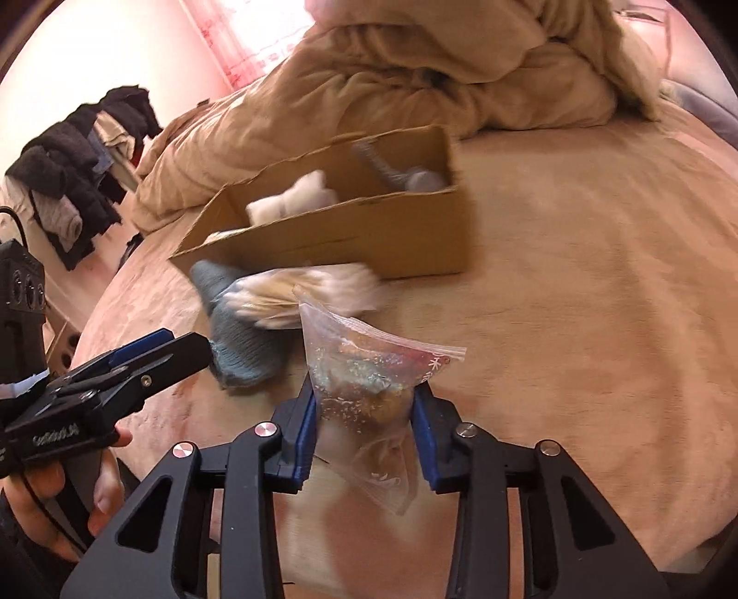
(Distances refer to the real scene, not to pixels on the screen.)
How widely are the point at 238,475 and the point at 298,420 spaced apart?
30 millimetres

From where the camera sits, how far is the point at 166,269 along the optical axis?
1.293 feet

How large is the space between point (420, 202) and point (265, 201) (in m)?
0.178

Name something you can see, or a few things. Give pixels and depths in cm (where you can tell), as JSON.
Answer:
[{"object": "bed", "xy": [577, 346], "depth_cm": 12.2}, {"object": "clear zip bag", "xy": [369, 383]}]

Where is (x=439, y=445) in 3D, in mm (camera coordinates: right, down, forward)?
(22, 42, 73)

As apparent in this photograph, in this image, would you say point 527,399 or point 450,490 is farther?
point 527,399

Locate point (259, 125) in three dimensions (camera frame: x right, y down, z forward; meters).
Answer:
(-0.159, -0.268, 0.350)

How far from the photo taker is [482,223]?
207 mm

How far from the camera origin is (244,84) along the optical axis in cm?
205.9

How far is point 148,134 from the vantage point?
1186 mm

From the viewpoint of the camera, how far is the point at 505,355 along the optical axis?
138 millimetres

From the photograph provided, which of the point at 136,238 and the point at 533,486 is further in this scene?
the point at 136,238

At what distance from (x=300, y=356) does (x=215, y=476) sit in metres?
0.126

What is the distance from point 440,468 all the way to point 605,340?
0.412 ft

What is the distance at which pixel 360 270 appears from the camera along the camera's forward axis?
0.181m

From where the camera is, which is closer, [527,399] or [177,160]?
[527,399]

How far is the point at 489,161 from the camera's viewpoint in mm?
267

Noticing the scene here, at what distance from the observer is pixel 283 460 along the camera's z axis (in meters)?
0.069
